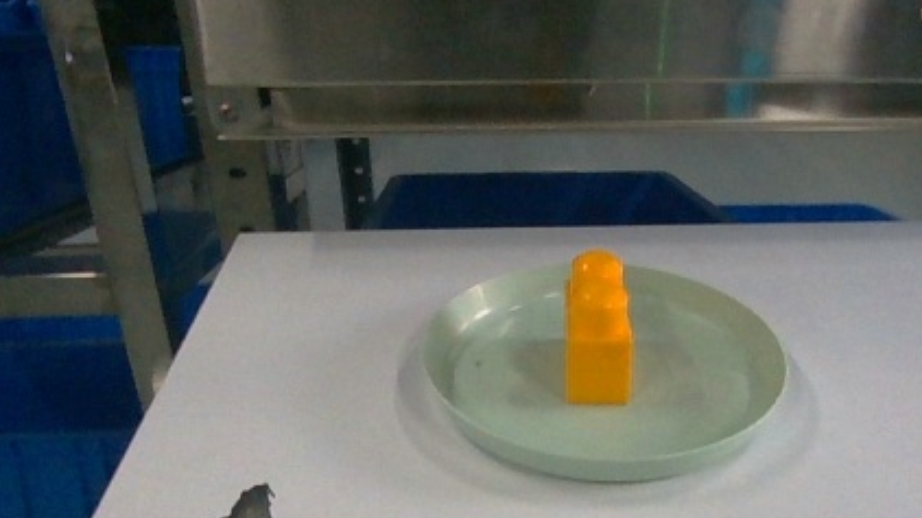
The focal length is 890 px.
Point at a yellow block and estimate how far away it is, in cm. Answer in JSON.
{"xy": [595, 331], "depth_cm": 39.4}
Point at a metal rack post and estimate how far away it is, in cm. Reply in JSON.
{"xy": [81, 114], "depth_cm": 63.4}
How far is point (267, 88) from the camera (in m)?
0.54
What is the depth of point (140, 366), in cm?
75.2
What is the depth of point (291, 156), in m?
0.66
